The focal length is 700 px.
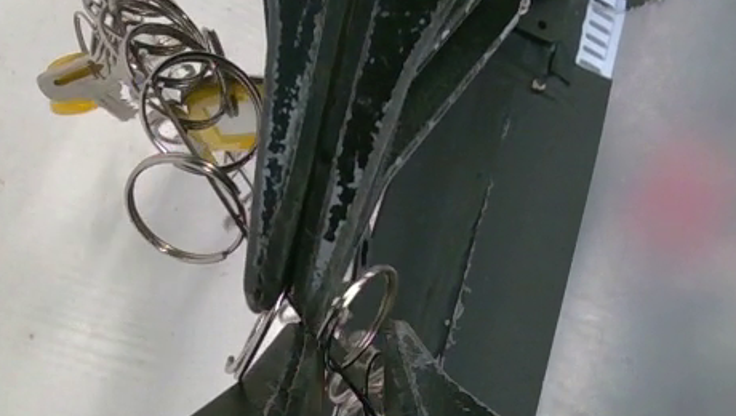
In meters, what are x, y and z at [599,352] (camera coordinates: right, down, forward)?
(0.142, 0.090, 0.425)

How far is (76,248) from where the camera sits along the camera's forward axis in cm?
34.2

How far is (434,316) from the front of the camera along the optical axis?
0.40 m

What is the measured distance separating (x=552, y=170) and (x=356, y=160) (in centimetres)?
36.9

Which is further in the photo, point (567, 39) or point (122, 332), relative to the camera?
point (567, 39)

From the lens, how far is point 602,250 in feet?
1.46

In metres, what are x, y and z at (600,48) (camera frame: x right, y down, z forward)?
(0.158, -0.108, 0.482)

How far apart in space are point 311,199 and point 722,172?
471 millimetres

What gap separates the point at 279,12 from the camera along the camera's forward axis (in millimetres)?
91

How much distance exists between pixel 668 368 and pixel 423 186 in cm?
19.8

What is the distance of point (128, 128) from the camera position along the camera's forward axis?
365 millimetres

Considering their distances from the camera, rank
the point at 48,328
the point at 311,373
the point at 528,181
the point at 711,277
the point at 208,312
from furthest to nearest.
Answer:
the point at 711,277 → the point at 528,181 → the point at 208,312 → the point at 48,328 → the point at 311,373

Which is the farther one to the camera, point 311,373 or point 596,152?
point 596,152

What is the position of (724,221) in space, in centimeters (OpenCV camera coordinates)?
(24.6, 1.0, 48.2)

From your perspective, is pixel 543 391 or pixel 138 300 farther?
pixel 543 391

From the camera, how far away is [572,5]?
18.84 inches

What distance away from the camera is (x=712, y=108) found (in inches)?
19.79

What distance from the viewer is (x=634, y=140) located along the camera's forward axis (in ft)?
1.55

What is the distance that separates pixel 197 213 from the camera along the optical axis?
1.198 feet

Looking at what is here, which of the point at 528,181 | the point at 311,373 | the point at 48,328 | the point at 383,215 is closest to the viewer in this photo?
the point at 311,373

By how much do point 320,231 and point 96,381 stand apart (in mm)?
276

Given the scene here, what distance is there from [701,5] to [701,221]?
0.17 meters

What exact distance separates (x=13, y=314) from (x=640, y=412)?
1.184ft
